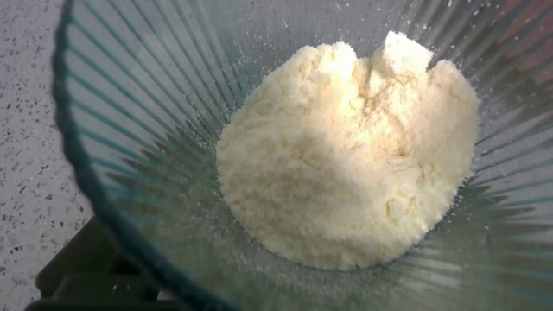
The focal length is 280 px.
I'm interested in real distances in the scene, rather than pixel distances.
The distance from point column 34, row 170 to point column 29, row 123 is 31 mm.
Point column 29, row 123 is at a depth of 160 mm.
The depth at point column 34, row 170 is 149 mm.
